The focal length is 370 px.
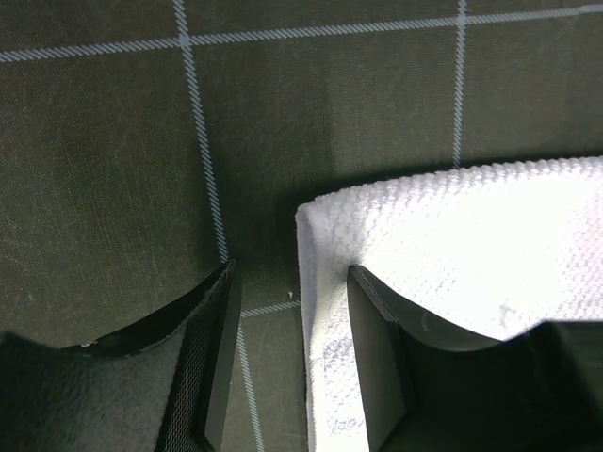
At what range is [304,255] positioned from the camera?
0.484 feet

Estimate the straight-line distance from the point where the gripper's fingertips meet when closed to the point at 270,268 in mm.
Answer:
12

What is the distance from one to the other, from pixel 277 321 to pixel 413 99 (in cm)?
11.0

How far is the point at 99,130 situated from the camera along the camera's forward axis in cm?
12.6

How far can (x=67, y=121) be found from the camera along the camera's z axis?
0.123 m

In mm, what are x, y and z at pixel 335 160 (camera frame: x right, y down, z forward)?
(13, -27, 148)

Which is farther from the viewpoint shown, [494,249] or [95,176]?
[494,249]

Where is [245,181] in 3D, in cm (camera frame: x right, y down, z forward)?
(-2.2, -1.8, 14.3)

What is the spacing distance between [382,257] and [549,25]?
117 millimetres

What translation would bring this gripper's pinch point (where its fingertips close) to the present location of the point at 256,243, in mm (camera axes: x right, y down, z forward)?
(-15, -12, 2)

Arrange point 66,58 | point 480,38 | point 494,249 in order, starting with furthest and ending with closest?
point 494,249 > point 480,38 > point 66,58

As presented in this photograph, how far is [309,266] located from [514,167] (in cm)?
10.0

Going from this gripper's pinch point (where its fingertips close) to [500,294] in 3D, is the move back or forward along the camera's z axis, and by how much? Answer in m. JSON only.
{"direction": "forward", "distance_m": 0.027}

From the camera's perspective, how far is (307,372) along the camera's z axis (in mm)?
172

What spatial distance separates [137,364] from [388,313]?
60 millimetres

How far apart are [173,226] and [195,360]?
0.231 feet

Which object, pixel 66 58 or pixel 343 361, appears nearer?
pixel 66 58

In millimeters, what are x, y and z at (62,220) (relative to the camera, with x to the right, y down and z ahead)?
(-87, -3, 133)

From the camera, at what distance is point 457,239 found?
6.36 inches

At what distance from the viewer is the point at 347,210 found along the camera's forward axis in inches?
5.80

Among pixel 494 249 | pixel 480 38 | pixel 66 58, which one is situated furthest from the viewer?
pixel 494 249

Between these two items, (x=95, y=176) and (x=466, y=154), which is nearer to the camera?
(x=95, y=176)

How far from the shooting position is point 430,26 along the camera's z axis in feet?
0.457

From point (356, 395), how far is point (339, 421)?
0.016 metres

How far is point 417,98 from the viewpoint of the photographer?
0.483 feet

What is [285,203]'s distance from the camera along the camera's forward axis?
5.86 inches

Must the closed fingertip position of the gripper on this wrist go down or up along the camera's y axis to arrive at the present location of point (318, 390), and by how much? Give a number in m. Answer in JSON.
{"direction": "down", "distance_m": 0.058}
